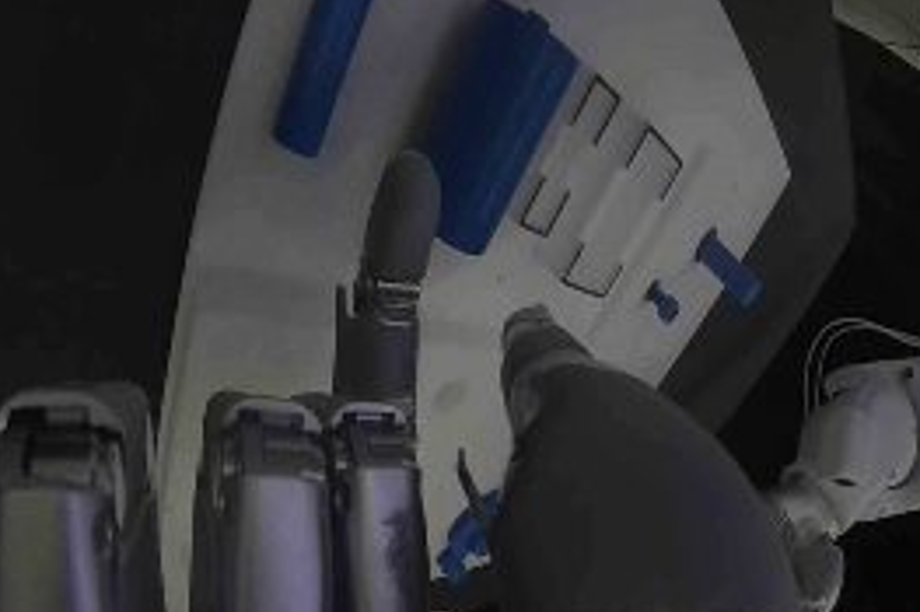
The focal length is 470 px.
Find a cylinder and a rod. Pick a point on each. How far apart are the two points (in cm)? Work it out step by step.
Cylinder: at (487, 117), depth ≈ 12.8 cm
Rod: at (330, 36), depth ≈ 10.7 cm
Difference across the image ≈ 4.3 cm
Depth difference = 12.8 - 10.7 = 2.1 cm
Straight-line distance = √(difference across the image² + depth difference²) = √(4.3² + 2.1²) = 4.8 cm
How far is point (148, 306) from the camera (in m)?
0.147
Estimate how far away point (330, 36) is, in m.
0.107
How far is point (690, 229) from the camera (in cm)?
25.8
